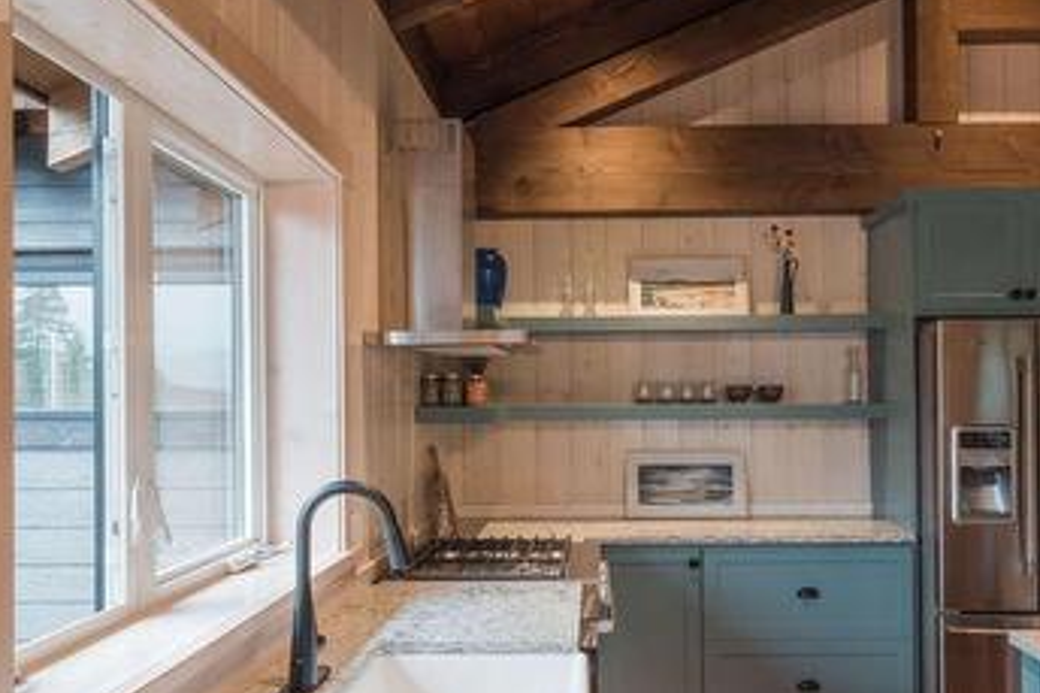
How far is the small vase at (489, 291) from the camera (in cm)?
361.5
